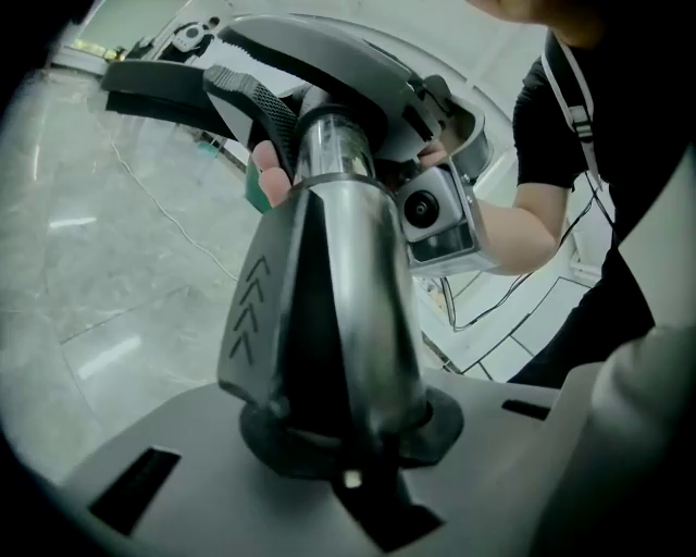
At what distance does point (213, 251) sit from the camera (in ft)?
1.818

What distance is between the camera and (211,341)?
343 millimetres

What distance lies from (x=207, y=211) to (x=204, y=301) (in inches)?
23.07

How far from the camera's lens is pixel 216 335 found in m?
0.366

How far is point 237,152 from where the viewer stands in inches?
63.66

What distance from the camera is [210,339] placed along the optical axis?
0.343 m

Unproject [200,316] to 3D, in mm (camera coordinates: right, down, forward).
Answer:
(-409, 113, 363)

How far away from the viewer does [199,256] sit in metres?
0.484

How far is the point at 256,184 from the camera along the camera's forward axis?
1.086 meters

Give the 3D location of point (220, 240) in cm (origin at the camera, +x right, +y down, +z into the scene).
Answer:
(-57.1, -15.6, 62.5)

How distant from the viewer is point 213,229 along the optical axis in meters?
0.639

